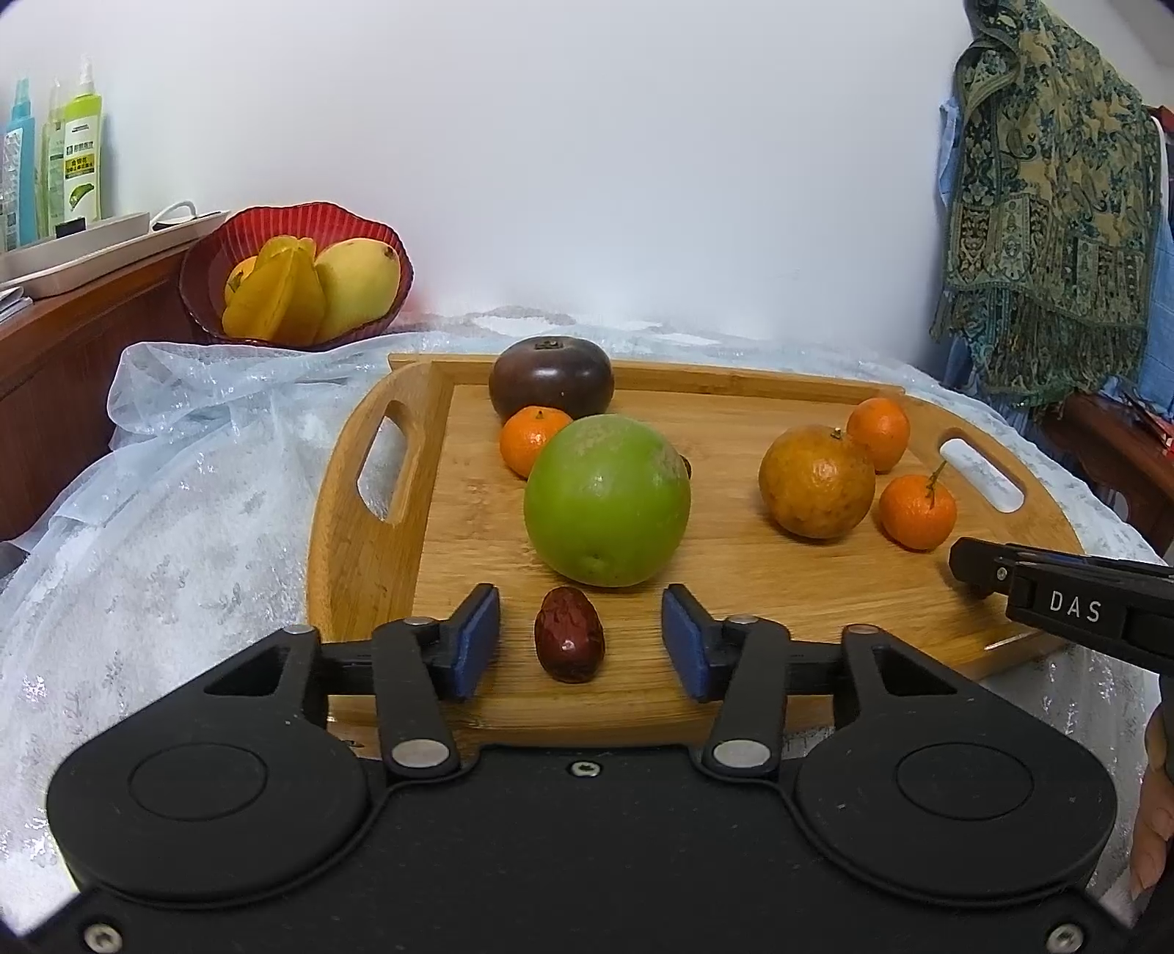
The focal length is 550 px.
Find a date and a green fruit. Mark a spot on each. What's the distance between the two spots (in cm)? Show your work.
Date: at (569, 643), depth ≈ 15.1 cm
Green fruit: at (608, 499), depth ≈ 16.9 cm
Difference across the image ≈ 4.2 cm
Depth difference = 16.9 − 15.1 = 1.8 cm
Straight-line distance = √(difference across the image² + depth difference²) = √(4.2² + 1.8²) = 4.6 cm
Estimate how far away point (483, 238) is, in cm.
57.5
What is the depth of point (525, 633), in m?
0.175
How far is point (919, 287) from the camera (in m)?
0.668
